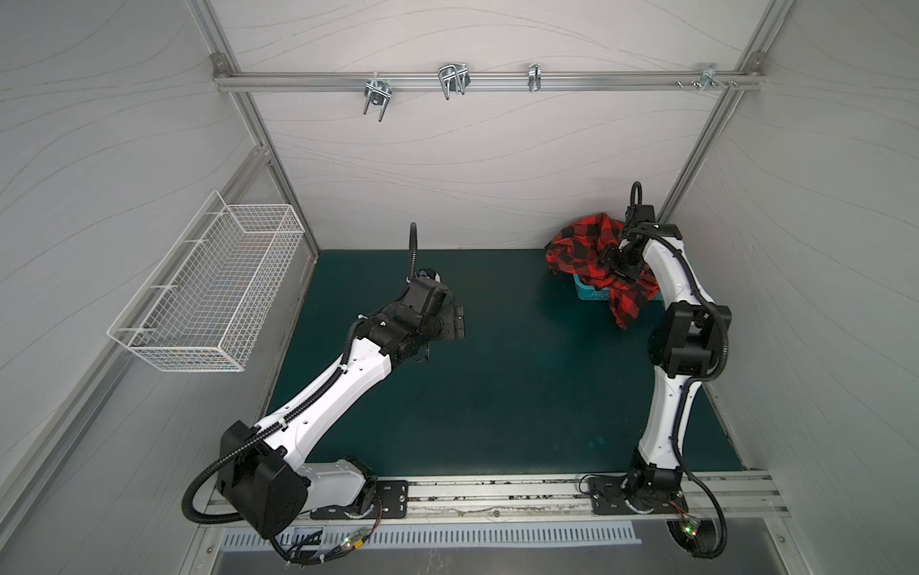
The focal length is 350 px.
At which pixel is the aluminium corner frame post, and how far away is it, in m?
(221, 63), 0.785 m
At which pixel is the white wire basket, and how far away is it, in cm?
(191, 308), 67.4 cm
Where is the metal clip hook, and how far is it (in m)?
(534, 82), 0.804 m
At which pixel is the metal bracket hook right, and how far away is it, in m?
(710, 76), 0.786 m
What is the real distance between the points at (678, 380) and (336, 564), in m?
0.72
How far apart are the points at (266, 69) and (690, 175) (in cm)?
116.3
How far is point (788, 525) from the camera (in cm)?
73.6
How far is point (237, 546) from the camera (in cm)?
70.2
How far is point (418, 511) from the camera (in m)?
0.74
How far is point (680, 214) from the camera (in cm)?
112.8
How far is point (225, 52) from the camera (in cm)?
78.0
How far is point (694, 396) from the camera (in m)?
0.62
